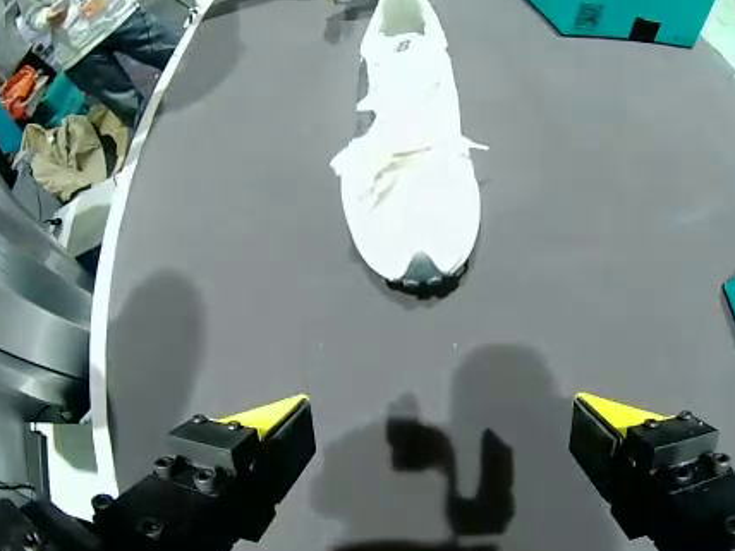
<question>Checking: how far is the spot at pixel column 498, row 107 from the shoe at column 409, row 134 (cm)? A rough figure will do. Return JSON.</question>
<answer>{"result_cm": 17}</answer>
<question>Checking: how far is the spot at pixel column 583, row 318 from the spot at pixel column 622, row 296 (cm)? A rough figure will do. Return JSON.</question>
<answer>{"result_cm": 4}</answer>
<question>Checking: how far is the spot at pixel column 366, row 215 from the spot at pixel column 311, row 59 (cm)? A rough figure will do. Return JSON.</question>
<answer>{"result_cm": 32}</answer>
